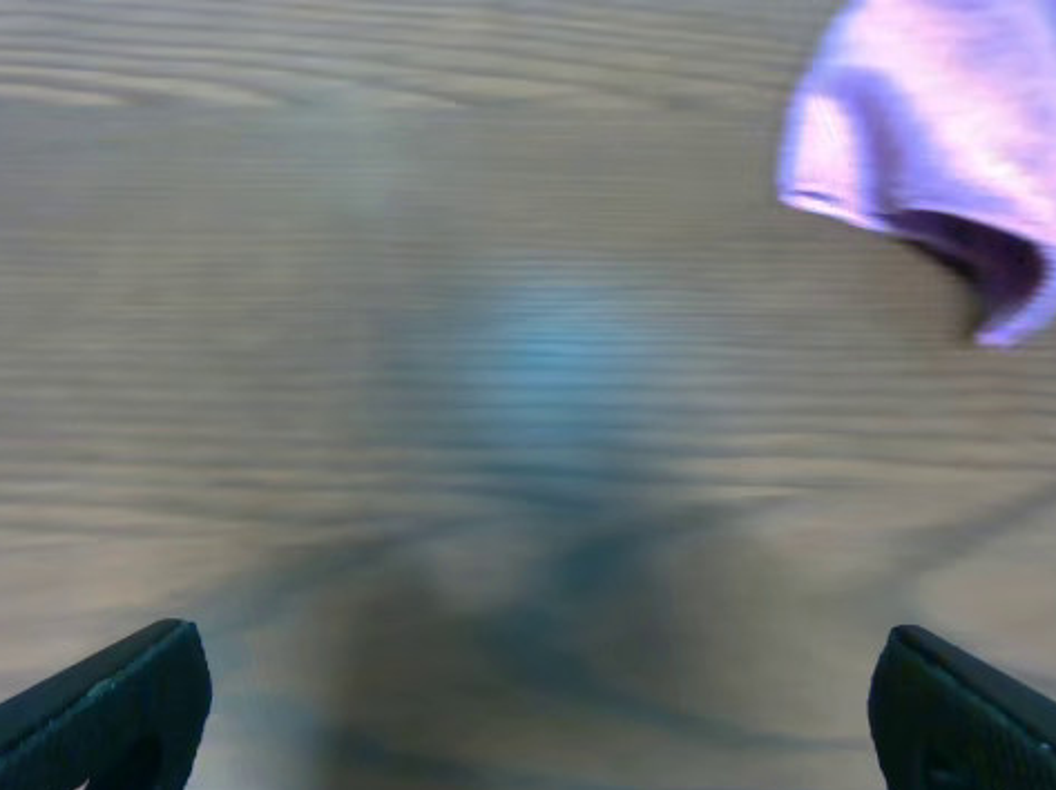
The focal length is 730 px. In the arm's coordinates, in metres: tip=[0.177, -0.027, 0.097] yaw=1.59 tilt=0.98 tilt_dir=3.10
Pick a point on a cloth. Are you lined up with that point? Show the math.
Cloth: pixel (970, 99)
Going straight down, the gripper lands at: (486, 734)
Error right in the picture ≈ 0.189 m
Error up in the picture ≈ 0.238 m
Picture right, in the arm's axes = (cos(yaw), sin(yaw)) = (cos(1.59), sin(1.59)) = (-0.019, 1.000)
Picture up, in the arm's axes = (-sin(yaw), cos(yaw)) = (-1.000, -0.019)
Move = error right * picture right + error up * picture up = 0.189 * (-0.019, 1.000) + 0.238 * (-1.000, -0.019) = (-0.242, 0.184) m
Target = tip + move = (0.177, -0.027) + (-0.242, 0.184) = (-0.065, 0.157) m
Length of the move = sqrt((-0.242)^2 + 0.184^2) = 0.304 m
Lined up (within 0.02 m)? 0.304 >= 0.02, so no
